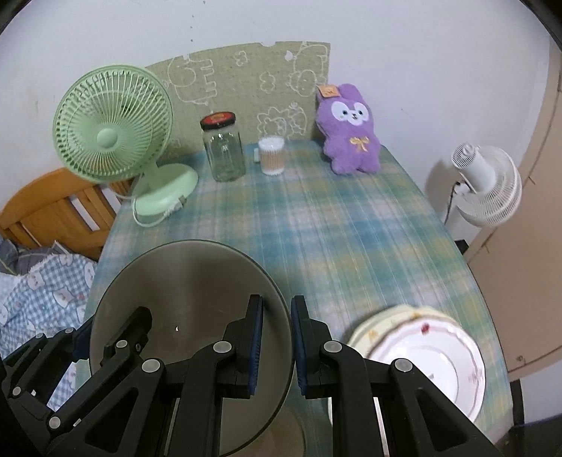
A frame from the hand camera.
<question>distance camera point (427, 326)
Report lengths in cm. Tell me briefly.</question>
<answer>21.9 centimetres, roughly.</answer>
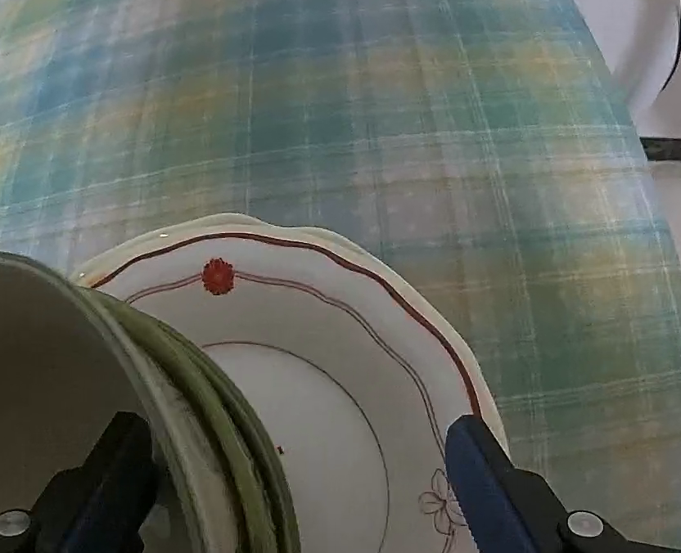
<question>distance camera point (165, 415)
Report lengths in cm. Tell me briefly.</question>
<answer>7.5 centimetres, roughly.</answer>
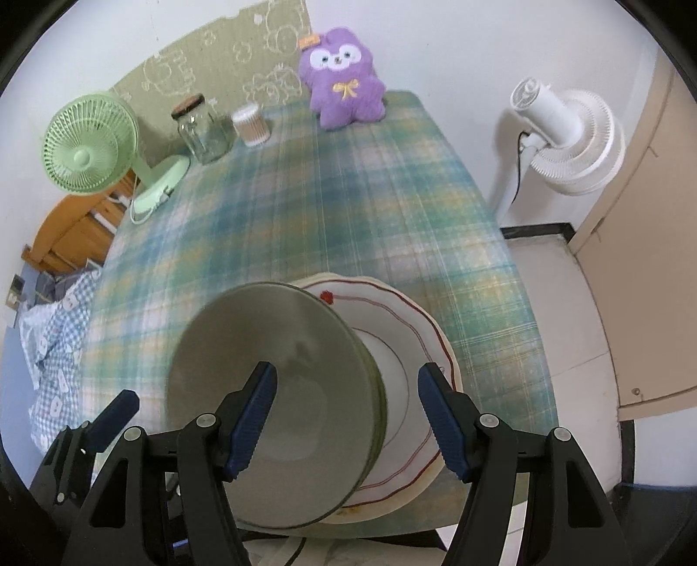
<question>distance camera point (249, 296)
Report lengths in cm. Tell me briefly.</question>
<answer>13.7 centimetres, roughly.</answer>
